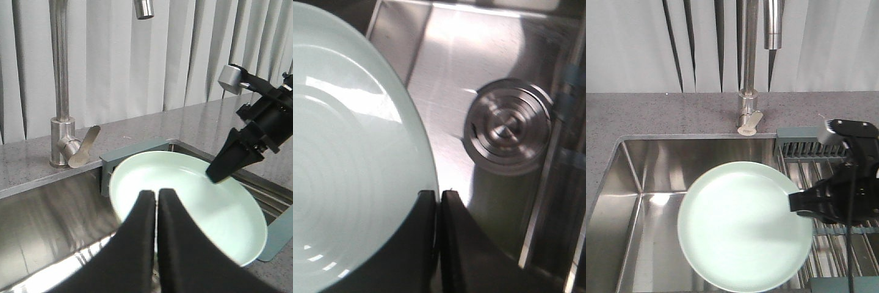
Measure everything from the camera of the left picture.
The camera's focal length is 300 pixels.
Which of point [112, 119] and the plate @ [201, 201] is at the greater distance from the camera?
Point [112, 119]
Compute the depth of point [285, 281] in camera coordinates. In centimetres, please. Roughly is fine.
Approx. 38 cm
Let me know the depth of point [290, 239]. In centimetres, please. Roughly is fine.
Approx. 45 cm
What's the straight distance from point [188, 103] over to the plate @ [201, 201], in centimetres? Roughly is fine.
Approx. 70 cm
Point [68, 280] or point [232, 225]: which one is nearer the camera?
Point [68, 280]
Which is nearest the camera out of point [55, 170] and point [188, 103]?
Point [55, 170]
